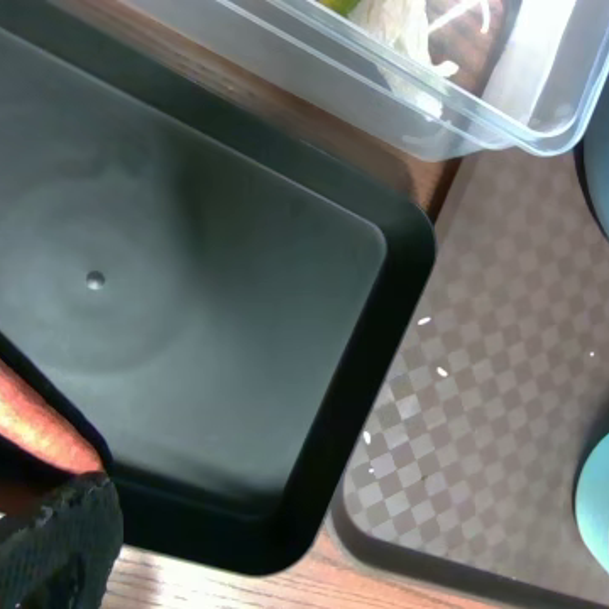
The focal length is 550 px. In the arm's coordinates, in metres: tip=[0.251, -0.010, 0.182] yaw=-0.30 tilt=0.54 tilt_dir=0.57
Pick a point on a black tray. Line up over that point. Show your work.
Black tray: at (181, 268)
Spot straight below the gripper: (230, 352)
Offset right in the image ≈ -0.023 m
Offset up in the image ≈ 0.042 m
Image right, in the arm's axes = (cos(yaw), sin(yaw)) = (cos(-0.30), sin(-0.30)) = (0.955, -0.296)
Image up, in the arm's axes = (-sin(yaw), cos(yaw)) = (0.296, 0.955)
Move = offset right * image right + offset up * image up = -0.023 * (0.955, -0.296) + 0.042 * (0.296, 0.955) = (-0.010, 0.047) m
Target = tip + move = (0.251, -0.010) + (-0.010, 0.047) = (0.241, 0.037) m
Length of the move = sqrt((-0.010)^2 + 0.047^2) = 0.048 m
Already lined up (within 0.02 m)? 0.048 >= 0.02, so no
